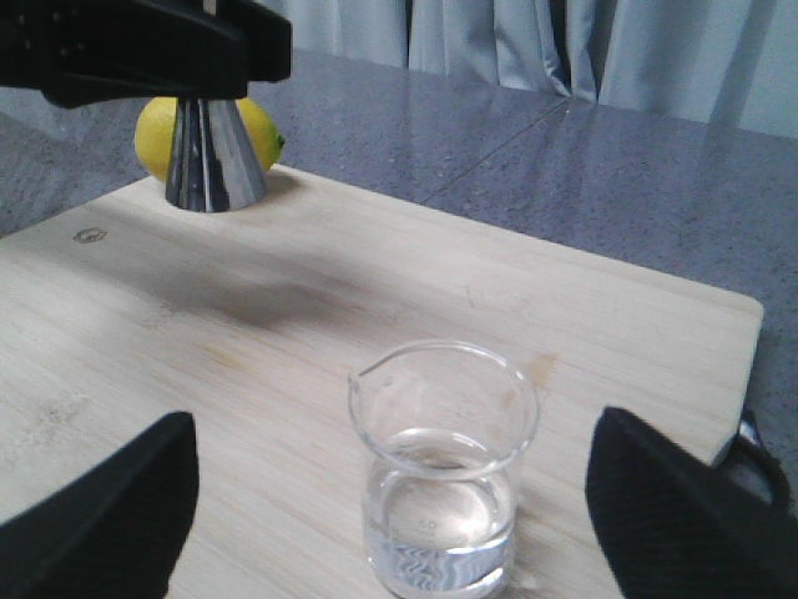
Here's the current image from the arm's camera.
Query: Checking: how far is the lemon at pixel [156, 119] from my camera right now, in centimetres? Just the number.
Result: 35.8
Query: The gripper needs to line up with the lemon at pixel [156, 119]; what side-to-side move does that take, in centimetres?
Result: left by 14.1
Query: Find the gripper-frame vertical offset from the pointing axis to the lemon at pixel [156, 119]. I need it in centimetres.
Result: up by 3.6
